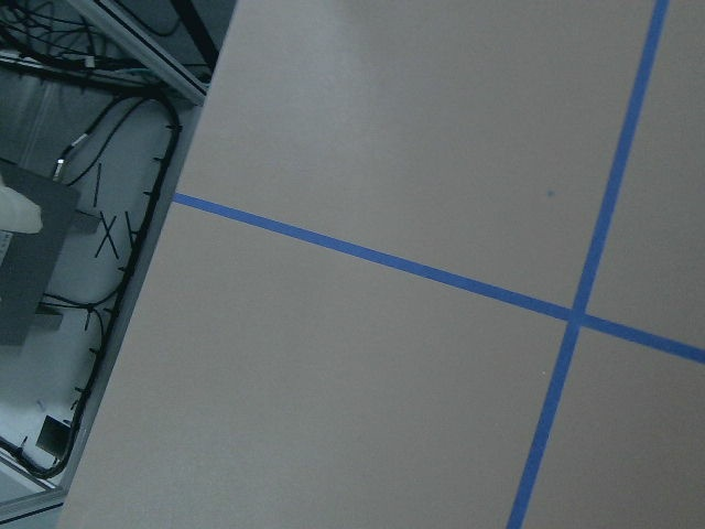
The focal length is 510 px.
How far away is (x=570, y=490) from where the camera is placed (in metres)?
0.387

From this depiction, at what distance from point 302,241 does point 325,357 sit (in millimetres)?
117

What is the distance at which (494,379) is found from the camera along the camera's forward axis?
1.383 ft

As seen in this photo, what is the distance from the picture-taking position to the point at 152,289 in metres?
0.554

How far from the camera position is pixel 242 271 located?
523 mm

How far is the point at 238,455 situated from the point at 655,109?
1.569 ft

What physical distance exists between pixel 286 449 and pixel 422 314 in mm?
174

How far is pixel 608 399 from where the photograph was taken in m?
0.392

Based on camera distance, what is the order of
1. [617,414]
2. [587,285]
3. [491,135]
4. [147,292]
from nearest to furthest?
[617,414] < [587,285] < [491,135] < [147,292]

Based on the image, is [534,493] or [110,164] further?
[110,164]

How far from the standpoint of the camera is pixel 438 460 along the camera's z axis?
1.386ft

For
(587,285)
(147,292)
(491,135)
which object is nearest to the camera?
(587,285)

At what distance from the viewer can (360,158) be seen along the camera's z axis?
1.661ft

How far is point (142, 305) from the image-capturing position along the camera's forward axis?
55.3cm

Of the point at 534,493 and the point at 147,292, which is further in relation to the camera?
the point at 147,292

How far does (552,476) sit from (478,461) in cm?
5.6

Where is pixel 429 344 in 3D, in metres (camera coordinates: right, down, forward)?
(0.067, 0.068, 0.446)

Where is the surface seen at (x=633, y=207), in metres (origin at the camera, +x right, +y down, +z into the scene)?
(0.229, -0.048, 0.415)

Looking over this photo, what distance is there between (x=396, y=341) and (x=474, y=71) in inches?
10.47

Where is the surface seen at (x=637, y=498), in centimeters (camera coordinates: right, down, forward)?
(20.8, 17.0, 37.2)

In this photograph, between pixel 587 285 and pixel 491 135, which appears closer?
pixel 587 285

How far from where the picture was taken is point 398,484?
429 mm

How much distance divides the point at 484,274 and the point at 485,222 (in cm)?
4.8
